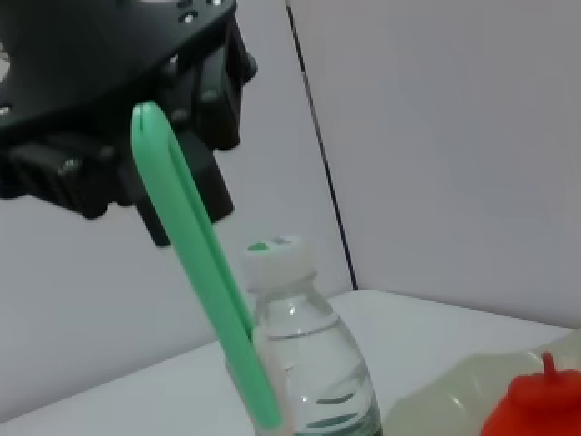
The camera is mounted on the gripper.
Question: distance camera the fruit plate at <468, 415>
1) 0.571 m
2) 0.265 m
Answer: 1) 0.571 m

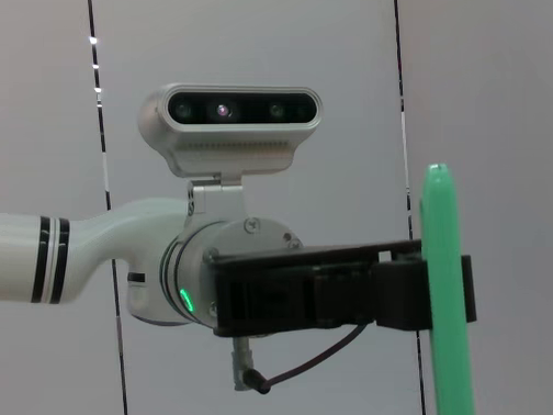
Question: distance camera the point at <108, 288>
1) 0.818 m
2) 0.412 m
Answer: 1) 0.818 m

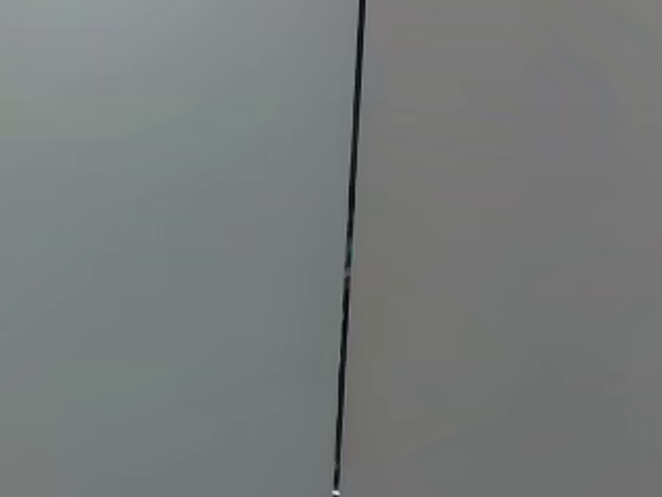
Question: distance camera the point at <408, 163>
1) 1.394 m
2) 2.147 m
3) 0.905 m
4) 0.588 m
Answer: 3) 0.905 m

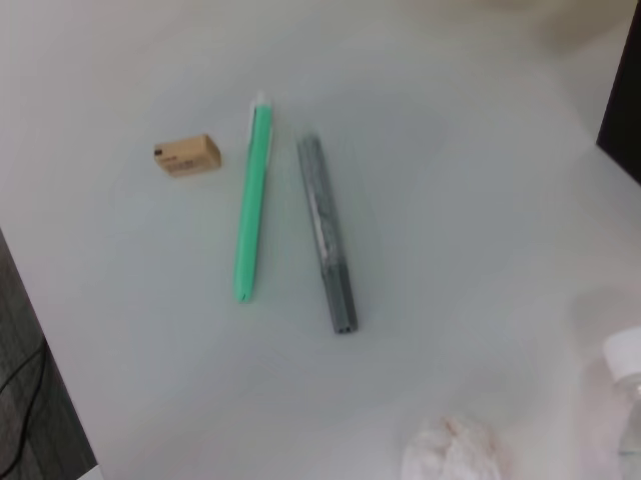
Question: distance camera the eraser at <187, 154>
1) 0.182 m
2) 0.646 m
3) 0.342 m
Answer: 3) 0.342 m

